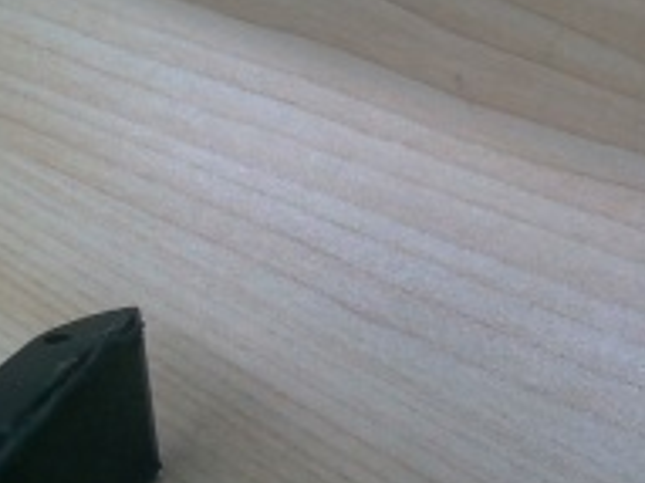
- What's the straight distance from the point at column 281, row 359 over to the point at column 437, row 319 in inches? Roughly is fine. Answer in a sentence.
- I'd say 1 in.
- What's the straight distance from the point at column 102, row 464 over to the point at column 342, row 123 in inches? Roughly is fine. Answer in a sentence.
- I'd say 3 in.
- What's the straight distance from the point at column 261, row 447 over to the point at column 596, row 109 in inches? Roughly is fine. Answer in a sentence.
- I'd say 3 in.
